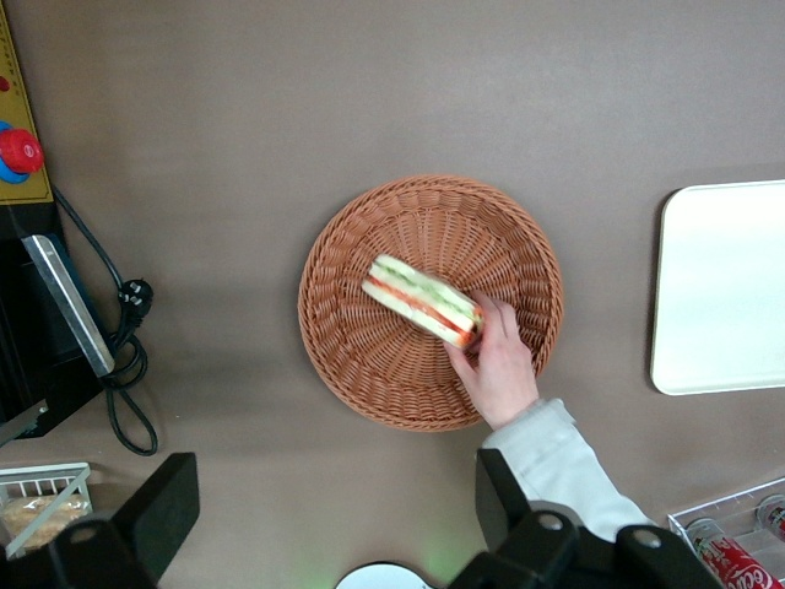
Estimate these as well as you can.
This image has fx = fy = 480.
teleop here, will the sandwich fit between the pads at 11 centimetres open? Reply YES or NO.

YES

